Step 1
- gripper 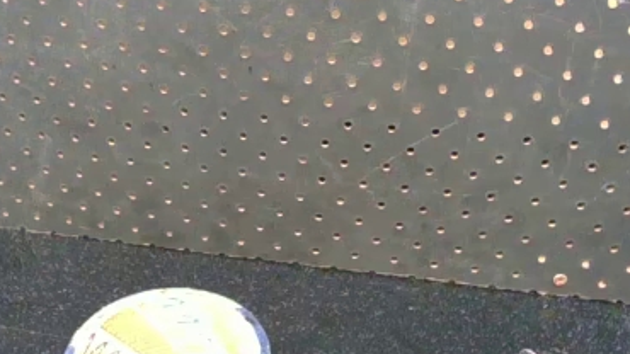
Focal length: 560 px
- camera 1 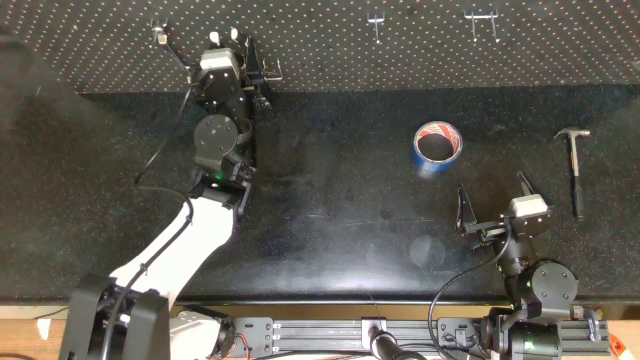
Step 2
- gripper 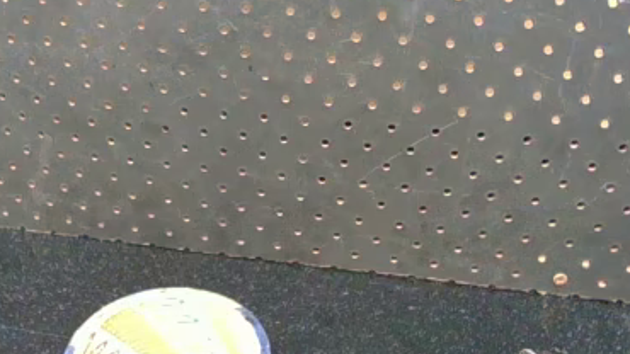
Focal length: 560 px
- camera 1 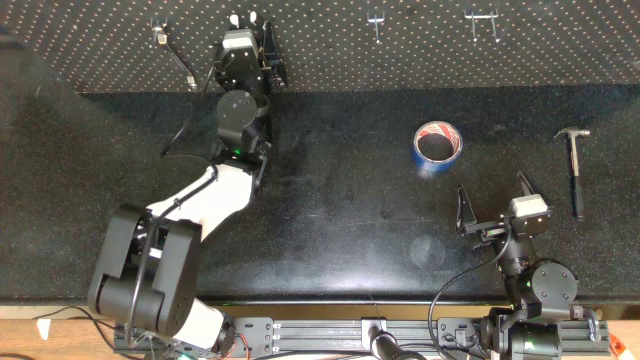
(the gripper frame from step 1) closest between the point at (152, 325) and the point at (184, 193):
point at (152, 325)
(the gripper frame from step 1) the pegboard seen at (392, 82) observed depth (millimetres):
332
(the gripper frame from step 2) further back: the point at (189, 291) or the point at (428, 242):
point at (428, 242)
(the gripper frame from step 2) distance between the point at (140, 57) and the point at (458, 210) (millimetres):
221
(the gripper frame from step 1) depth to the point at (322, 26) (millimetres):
323
